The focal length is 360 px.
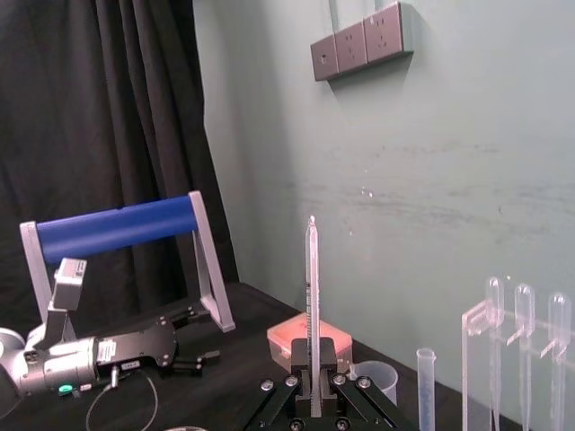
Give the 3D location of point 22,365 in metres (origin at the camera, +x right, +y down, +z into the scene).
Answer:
(-0.307, 0.165, 0.401)

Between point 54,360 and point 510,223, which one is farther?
point 510,223

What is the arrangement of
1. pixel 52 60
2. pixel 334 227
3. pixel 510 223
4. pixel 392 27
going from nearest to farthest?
pixel 510 223
pixel 392 27
pixel 334 227
pixel 52 60

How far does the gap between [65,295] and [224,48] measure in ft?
3.712

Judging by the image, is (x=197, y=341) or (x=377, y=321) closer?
(x=197, y=341)

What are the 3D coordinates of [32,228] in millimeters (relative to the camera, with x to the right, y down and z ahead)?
(-418, 12, 568)

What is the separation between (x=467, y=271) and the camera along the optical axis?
2.310ft

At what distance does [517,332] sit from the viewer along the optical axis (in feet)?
0.941

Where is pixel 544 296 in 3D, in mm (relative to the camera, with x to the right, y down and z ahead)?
(433, 129, 598)

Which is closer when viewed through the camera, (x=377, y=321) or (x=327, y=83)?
(x=327, y=83)

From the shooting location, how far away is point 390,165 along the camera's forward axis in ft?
2.612

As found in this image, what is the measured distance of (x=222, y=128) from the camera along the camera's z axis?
142.1 centimetres

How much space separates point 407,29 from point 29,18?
1.124m

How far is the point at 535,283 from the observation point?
605 mm

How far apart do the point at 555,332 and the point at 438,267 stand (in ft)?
1.668

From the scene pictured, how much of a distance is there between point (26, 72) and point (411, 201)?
1204 mm

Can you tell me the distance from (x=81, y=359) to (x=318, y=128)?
2.475 feet

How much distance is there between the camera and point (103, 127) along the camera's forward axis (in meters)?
1.118

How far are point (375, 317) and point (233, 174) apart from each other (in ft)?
2.660

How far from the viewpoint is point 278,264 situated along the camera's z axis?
1.328 metres

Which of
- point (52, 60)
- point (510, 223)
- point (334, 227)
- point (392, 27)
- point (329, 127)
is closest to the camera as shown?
point (510, 223)

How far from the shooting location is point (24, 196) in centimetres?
113.5

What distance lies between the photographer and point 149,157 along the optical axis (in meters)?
1.123
